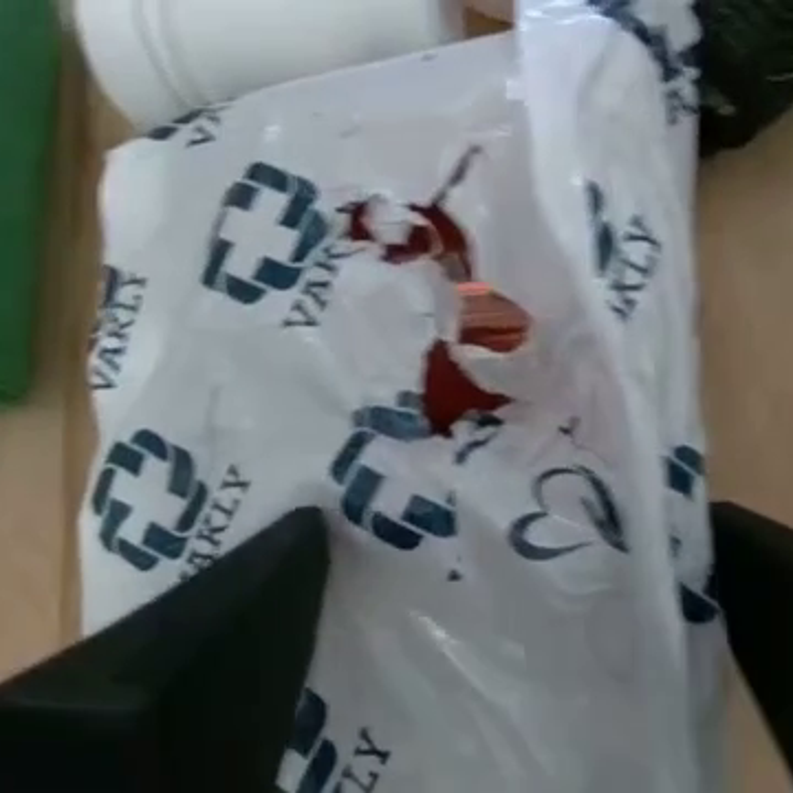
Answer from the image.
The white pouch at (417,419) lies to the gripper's left.
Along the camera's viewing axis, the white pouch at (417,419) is 4.1 inches out.
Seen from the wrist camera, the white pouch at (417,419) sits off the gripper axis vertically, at 0.7 inches up.
